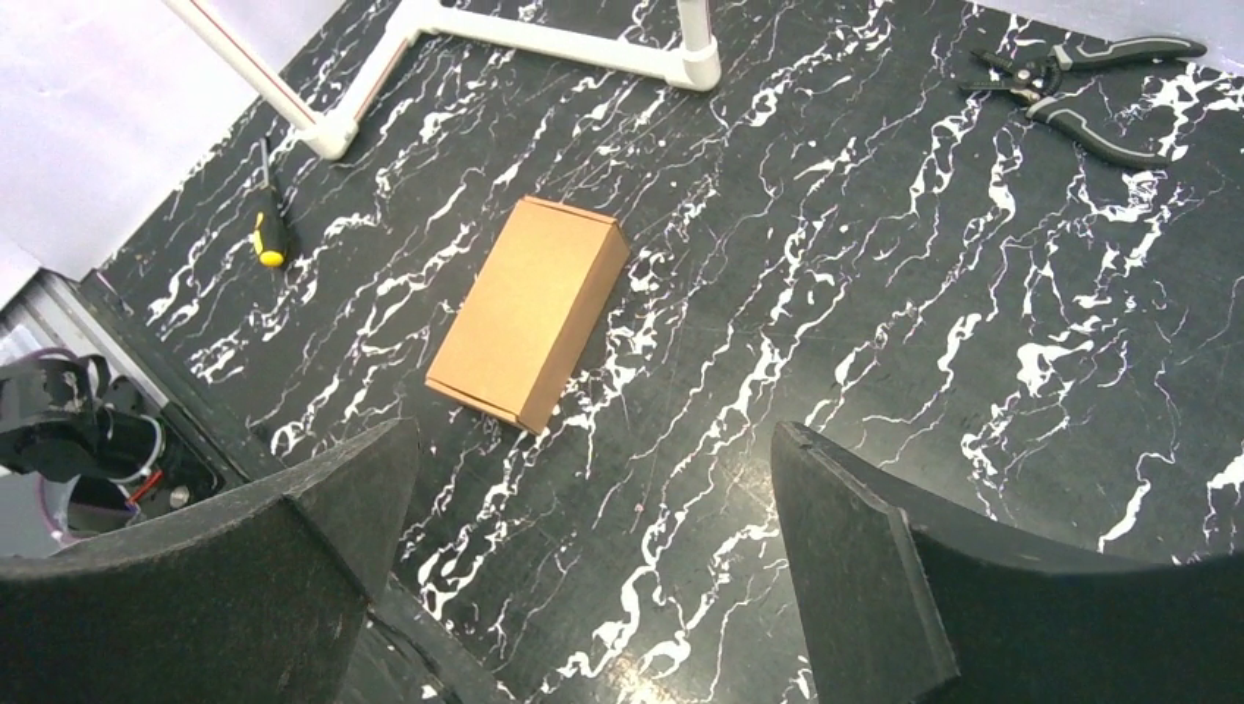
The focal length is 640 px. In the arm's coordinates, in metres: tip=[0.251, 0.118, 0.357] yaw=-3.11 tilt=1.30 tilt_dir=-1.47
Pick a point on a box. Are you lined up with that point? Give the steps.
Box: pixel (511, 348)
Going straight down, the gripper lands at: (727, 572)
Offset right in the image ≈ -0.151 m
Offset up in the image ≈ 0.168 m
Image right, in the arm's axes = (cos(yaw), sin(yaw)) = (cos(-3.11), sin(-3.11)) = (-1.000, -0.032)
Image up, in the arm's axes = (-sin(yaw), cos(yaw)) = (0.032, -1.000)
Move = offset right * image right + offset up * image up = -0.151 * (-1.000, -0.032) + 0.168 * (0.032, -1.000) = (0.156, -0.163) m
Goal = tip + move = (0.251, 0.118) + (0.156, -0.163) = (0.407, -0.045) m
Length of the move = sqrt(0.156^2 + (-0.163)^2) = 0.226 m
Lined up (within 0.02 m)? 0.226 >= 0.02, so no
